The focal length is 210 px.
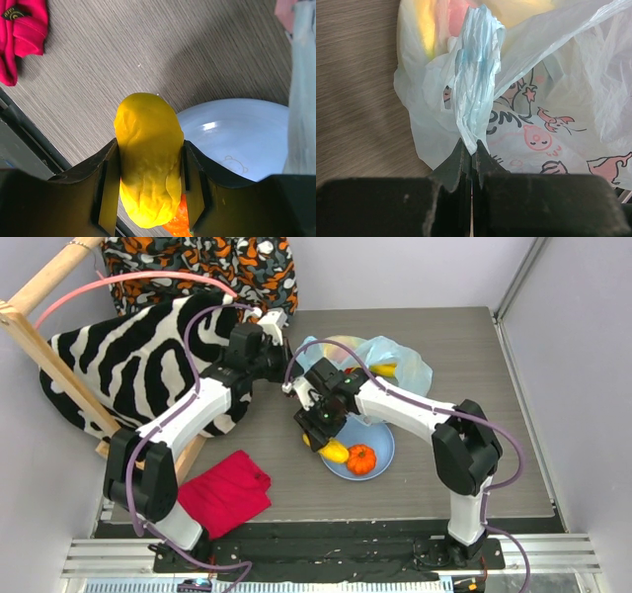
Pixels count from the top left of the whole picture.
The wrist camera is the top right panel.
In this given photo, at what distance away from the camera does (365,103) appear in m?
0.284

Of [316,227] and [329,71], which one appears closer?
[316,227]

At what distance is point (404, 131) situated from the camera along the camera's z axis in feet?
0.992

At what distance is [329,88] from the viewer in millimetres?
268

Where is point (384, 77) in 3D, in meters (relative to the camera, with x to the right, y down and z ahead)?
(-0.127, -0.058, 0.298)

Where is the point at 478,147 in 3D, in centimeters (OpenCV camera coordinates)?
(0.3, 1.7, 12.2)

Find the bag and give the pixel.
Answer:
[478,79]

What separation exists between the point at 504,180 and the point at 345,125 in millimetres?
292

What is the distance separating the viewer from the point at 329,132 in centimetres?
26.3

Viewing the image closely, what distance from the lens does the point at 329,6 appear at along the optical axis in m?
0.276

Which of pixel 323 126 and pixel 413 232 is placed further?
pixel 323 126

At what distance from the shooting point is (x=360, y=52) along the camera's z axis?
28.7 cm

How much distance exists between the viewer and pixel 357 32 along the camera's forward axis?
28.8 cm

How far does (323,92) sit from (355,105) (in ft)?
0.131

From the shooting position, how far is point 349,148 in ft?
0.886

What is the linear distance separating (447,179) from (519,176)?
0.159ft

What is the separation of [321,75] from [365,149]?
10.9 centimetres
